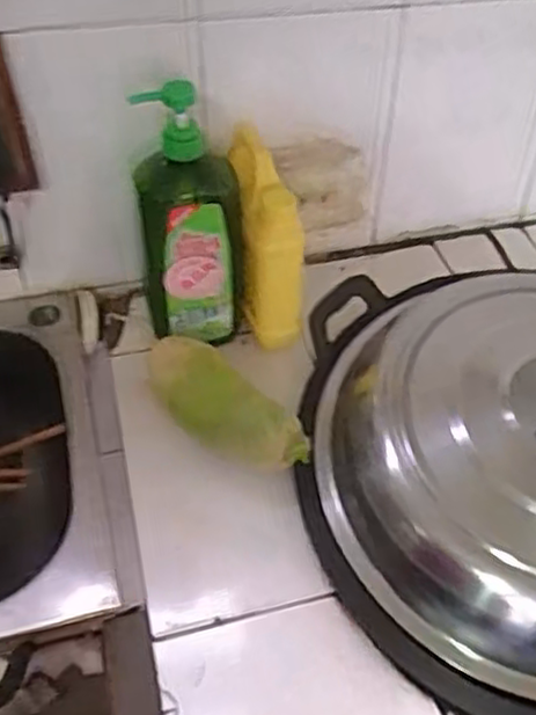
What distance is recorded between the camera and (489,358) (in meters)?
0.751

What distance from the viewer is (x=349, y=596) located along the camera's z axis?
0.678 meters

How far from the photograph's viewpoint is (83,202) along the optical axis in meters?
0.799

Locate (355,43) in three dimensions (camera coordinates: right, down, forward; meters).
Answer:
(0.087, -0.310, 0.769)

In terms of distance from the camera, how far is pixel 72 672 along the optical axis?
1451mm

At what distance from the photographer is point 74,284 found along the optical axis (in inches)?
34.72

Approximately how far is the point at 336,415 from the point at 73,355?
27.9 cm

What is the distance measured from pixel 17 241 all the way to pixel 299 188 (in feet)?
0.976

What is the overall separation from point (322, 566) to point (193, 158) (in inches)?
14.89

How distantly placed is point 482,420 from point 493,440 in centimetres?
2.3

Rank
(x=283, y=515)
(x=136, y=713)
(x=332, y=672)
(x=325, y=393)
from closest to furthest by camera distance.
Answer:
1. (x=332, y=672)
2. (x=283, y=515)
3. (x=325, y=393)
4. (x=136, y=713)

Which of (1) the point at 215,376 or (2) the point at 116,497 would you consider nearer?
(1) the point at 215,376

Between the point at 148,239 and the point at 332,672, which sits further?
the point at 148,239

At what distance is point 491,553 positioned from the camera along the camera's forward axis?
0.684 m

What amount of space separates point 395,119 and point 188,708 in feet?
1.976

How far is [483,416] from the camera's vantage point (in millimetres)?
768

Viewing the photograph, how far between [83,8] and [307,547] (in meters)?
0.498

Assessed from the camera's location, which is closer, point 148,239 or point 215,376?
point 215,376

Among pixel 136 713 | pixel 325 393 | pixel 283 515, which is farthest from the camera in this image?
pixel 136 713

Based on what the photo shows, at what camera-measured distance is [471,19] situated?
0.782m

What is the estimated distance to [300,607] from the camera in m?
0.671

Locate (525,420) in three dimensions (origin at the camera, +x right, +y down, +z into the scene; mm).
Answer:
(243, 58, 757)

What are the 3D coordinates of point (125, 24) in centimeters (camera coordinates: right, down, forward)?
(-12.5, -29.3, 69.9)
